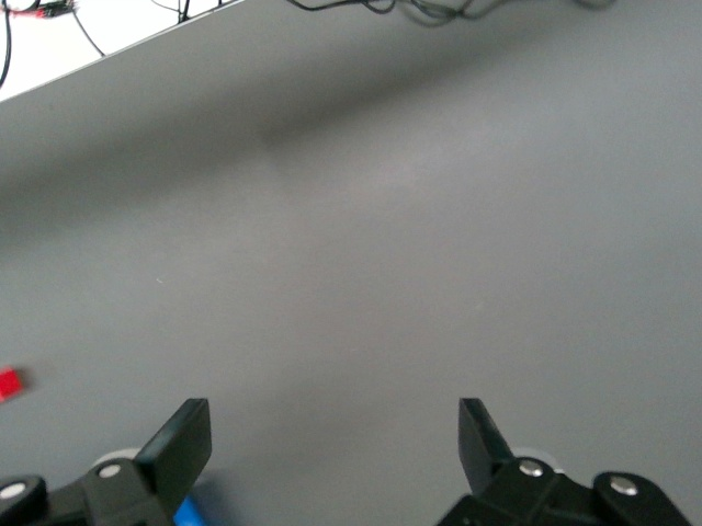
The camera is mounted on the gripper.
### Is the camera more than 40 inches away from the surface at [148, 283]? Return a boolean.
false

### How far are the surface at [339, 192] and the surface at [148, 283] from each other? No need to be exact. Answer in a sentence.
The actual distance between the surface at [339, 192] and the surface at [148, 283] is close to 12 inches.

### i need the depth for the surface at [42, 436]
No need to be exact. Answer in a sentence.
The range from the camera to the surface at [42, 436] is 24 inches.

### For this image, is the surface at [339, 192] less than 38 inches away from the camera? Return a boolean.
true

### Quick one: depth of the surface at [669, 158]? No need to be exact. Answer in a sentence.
The range from the camera to the surface at [669, 158] is 24 inches.

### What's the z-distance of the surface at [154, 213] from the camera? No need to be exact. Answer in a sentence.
The camera's distance to the surface at [154, 213] comes out to 23 inches.

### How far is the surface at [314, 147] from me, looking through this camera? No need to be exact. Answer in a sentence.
In this image, the depth of the surface at [314, 147] is roughly 24 inches.

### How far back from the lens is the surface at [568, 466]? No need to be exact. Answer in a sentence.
The distance from the camera to the surface at [568, 466] is 24 inches.

